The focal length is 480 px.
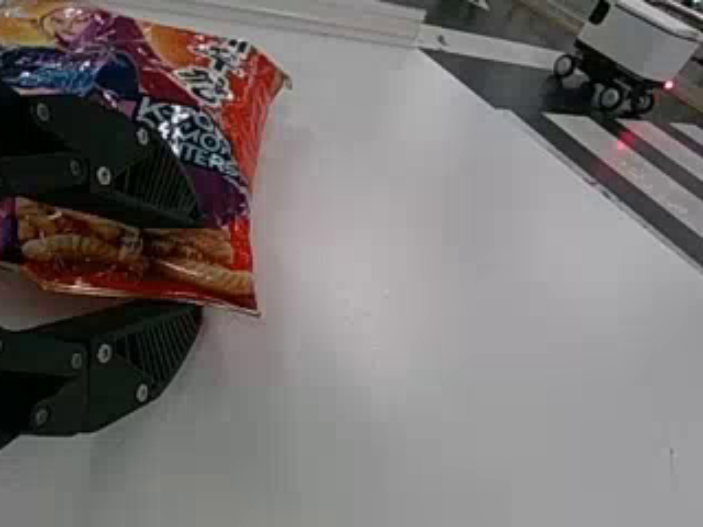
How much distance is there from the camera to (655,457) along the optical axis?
23.1 centimetres

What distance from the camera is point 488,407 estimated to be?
222 mm

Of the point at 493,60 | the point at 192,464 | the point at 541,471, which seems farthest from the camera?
the point at 493,60

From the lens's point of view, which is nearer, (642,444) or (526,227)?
(642,444)

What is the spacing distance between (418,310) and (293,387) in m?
0.08

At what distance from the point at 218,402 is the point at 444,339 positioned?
0.12 metres

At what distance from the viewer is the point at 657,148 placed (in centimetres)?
348.2

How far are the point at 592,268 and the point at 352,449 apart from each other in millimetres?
242

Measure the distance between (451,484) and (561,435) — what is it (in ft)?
0.23

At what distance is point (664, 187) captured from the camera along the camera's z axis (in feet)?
9.44

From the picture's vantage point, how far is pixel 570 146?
2.87 metres

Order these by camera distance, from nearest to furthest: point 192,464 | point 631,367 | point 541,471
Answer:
point 192,464
point 541,471
point 631,367

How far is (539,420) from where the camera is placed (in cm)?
22.5

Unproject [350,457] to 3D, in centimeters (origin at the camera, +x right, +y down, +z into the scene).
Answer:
(0.0, 7.6, 18.6)

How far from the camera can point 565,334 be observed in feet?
0.92

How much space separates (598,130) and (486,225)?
11.440 feet

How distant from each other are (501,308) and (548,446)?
85 mm

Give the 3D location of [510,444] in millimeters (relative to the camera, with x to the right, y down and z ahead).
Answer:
(70, 80, 210)

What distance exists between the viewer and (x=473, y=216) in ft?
1.13

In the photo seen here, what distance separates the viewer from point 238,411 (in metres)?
0.19

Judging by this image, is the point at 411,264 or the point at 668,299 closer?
the point at 411,264

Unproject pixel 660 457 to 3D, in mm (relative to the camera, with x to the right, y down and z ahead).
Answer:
(151, 96, 232)
